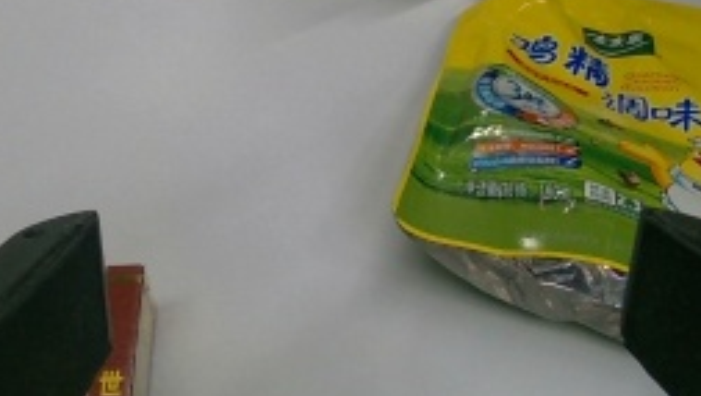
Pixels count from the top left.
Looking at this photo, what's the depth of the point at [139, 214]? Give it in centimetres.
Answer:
Roughly 20.6 cm
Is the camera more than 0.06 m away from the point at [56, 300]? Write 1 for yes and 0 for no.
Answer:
1
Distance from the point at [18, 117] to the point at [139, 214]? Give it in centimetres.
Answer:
Roughly 7.3 cm
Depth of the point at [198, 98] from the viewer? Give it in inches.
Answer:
Roughly 9.7 in
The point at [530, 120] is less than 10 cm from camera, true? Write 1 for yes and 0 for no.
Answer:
0
